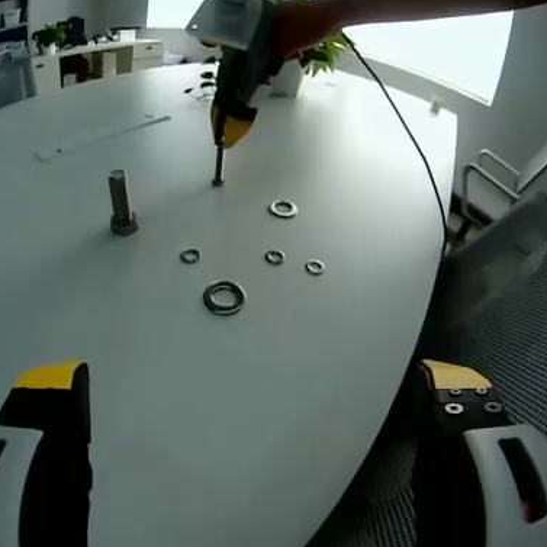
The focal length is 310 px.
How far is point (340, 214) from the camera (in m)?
0.384
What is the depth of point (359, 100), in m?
1.029
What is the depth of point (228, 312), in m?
0.248
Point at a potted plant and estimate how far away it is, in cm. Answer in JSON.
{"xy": [50, 38], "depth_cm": 218.5}
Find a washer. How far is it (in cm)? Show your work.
Position in the image: (221, 286)
Edge pixels: (203, 298), (244, 298)
Apparent size = 244 − 203 = 41 px
Actual size ≈ 3.5 cm
Depth = focal length × actual size ÷ apparent size = 310 × 3.5 ÷ 41 = 26.5 cm
